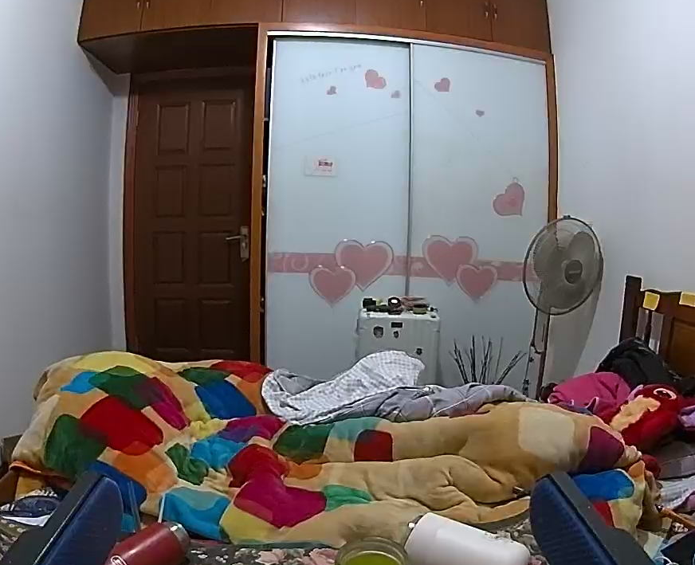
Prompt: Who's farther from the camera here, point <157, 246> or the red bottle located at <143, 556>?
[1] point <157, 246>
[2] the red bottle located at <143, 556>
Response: 1

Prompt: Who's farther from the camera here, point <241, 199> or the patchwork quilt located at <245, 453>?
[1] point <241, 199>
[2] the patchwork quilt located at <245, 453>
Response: 1

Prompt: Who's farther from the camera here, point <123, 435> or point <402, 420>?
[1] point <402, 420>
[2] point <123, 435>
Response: 1

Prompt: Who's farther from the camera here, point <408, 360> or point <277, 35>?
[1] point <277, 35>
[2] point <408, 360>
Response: 1

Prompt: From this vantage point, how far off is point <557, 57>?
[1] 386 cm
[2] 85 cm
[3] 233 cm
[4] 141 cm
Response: 3

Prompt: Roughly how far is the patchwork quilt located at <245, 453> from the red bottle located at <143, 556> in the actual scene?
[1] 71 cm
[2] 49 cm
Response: 2

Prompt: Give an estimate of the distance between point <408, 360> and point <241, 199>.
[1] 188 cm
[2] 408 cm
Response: 1

